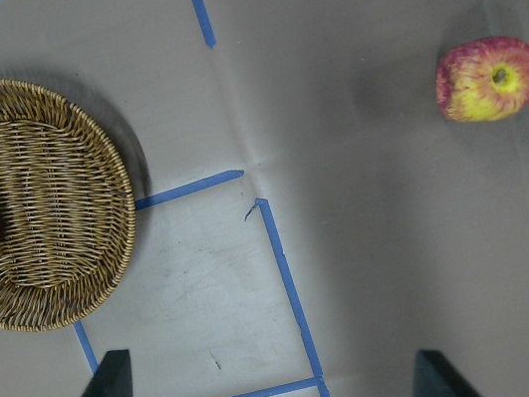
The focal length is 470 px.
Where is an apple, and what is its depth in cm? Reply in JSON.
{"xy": [486, 77], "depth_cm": 36.7}
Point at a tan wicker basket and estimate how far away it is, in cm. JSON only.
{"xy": [8, 144], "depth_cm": 46.9}
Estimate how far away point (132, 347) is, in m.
0.515
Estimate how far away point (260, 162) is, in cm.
45.5
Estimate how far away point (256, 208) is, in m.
0.466
